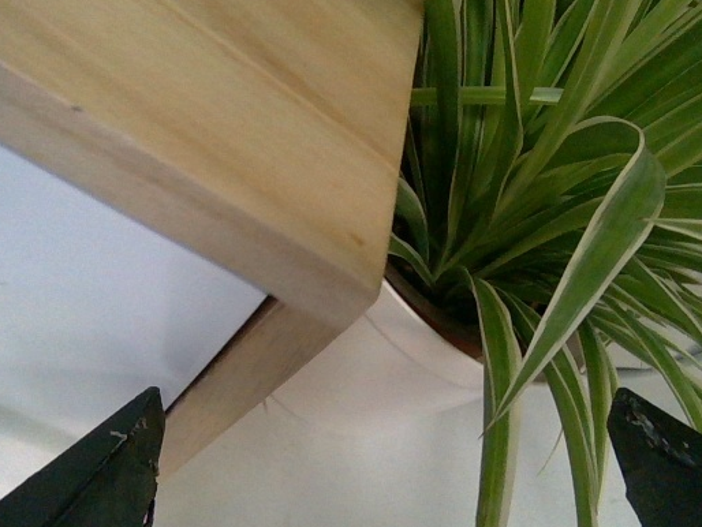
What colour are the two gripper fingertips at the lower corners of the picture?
The gripper fingertips are black.
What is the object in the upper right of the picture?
A leafy plant.
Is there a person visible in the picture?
No, there is not.
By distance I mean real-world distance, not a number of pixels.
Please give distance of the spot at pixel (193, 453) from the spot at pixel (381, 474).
8.8 in
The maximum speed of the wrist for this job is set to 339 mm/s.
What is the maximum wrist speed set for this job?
The maximum wrist speed is set to 339 mm/s.
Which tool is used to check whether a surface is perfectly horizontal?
A spirit level.
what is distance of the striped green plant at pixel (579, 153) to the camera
7.6 in
